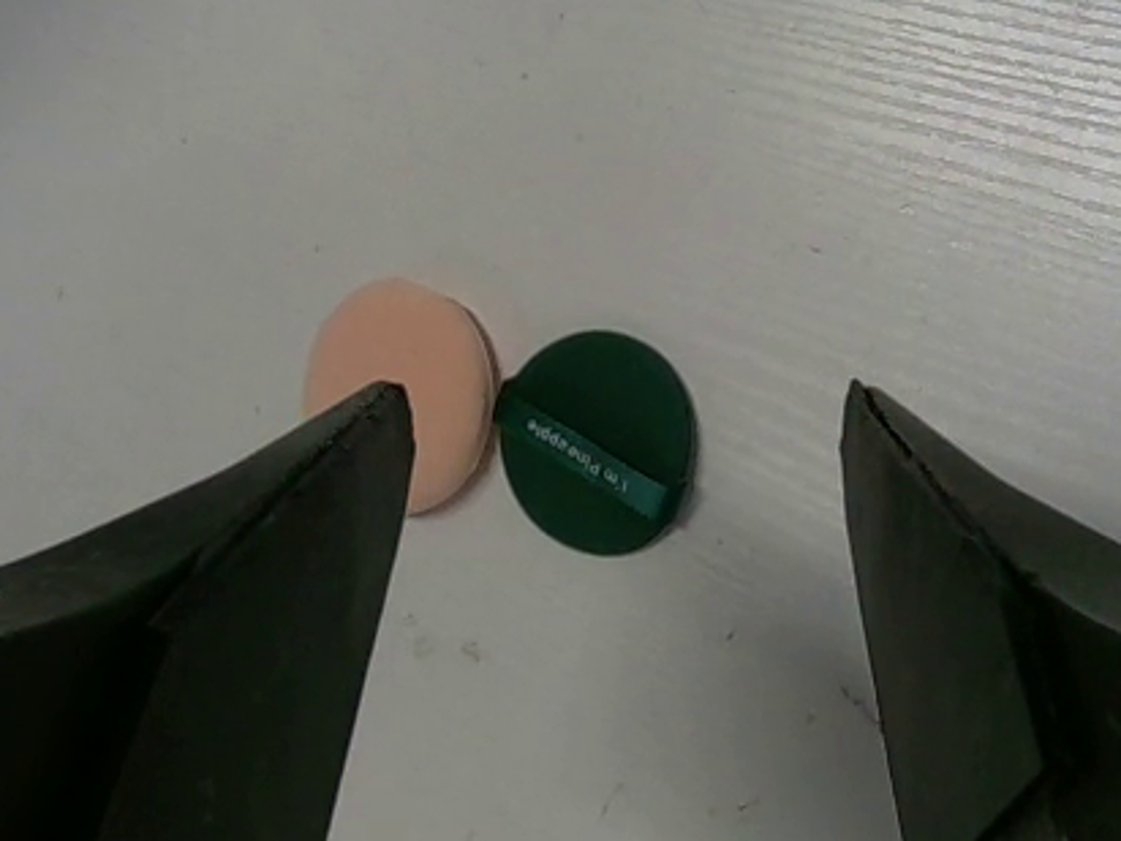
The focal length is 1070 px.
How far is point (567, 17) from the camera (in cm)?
26.5
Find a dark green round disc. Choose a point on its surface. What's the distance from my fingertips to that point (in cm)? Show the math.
Where the fingertips would meet: at (624, 410), depth: about 14.9 cm
Dark green round disc: at (594, 417), depth: about 25.1 cm
Forward = object depth - fingertip depth = 25.1 - 14.9 = 10.2 cm
Right of the fingertips: about -1.1 cm
Down from the fingertips: about 1.3 cm
Distance = sqrt(forward^2 + right^2 + down^2) = sqrt(10.2^2 + (-1.1)^2 + 1.3^2) = 10.3 cm
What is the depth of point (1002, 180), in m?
0.218
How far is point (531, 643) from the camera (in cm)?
26.1
